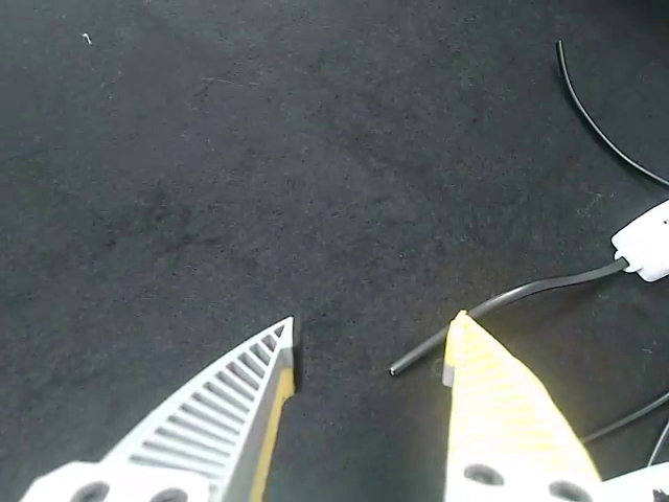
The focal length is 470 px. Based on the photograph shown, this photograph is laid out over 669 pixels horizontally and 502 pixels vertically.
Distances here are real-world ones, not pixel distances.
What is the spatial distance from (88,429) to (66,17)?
0.768 ft

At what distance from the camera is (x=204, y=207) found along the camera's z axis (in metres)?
0.229

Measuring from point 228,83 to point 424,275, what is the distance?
5.99 inches

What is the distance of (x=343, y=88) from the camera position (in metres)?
0.273

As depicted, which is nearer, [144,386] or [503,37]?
[144,386]

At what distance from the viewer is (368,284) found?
0.711 feet

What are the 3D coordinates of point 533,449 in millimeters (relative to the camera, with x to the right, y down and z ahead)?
(35, 34, 80)

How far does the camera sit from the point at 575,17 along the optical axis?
1.060 feet

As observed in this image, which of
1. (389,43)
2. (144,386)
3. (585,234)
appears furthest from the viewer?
(389,43)

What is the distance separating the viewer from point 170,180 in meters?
0.235

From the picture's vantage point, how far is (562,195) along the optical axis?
0.251m

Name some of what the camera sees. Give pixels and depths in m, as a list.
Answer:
- edge plug (648, 243): 0.220 m

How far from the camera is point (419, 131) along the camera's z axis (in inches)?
10.34

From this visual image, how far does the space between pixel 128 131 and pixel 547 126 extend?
0.230 meters

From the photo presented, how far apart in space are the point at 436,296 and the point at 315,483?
94 millimetres

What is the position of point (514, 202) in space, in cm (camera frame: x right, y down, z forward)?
(9.9, -2.2, 24.5)

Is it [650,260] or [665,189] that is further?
[665,189]

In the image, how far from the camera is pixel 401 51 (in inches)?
11.46
